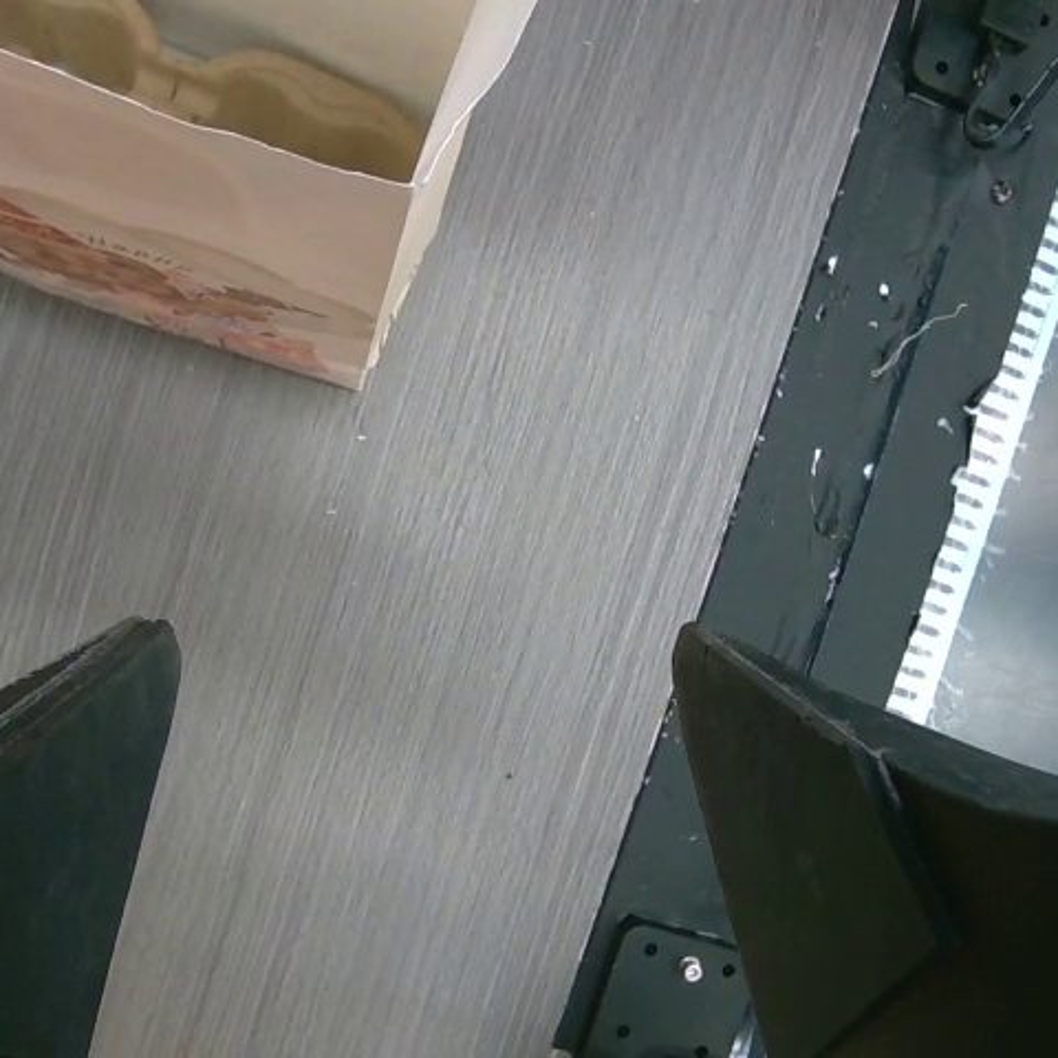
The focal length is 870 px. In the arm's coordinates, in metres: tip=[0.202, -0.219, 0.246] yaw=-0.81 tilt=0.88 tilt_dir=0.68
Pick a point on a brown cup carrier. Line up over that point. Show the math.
Brown cup carrier: pixel (380, 137)
Spot straight below the gripper: (375, 574)
Gap right in the image ≈ 0.003 m
Gap up in the image ≈ 0.185 m
Image right, in the arm's axes = (cos(yaw), sin(yaw)) = (cos(-0.81), sin(-0.81)) = (0.689, -0.724)
Image up, in the arm's axes = (-sin(yaw), cos(yaw)) = (0.724, 0.689)
Move = gap right × image right + gap up × image up = 0.003 × (0.689, -0.724) + 0.185 × (0.724, 0.689) = (0.136, 0.125) m
Goal = tip + move = (0.202, -0.219) + (0.136, 0.125) = (0.338, -0.094) m
Length of the move = √(0.136² + 0.125²) = 0.185 m
Lined up before the move (within 0.02 m)? 0.185 ≥ 0.02, so no
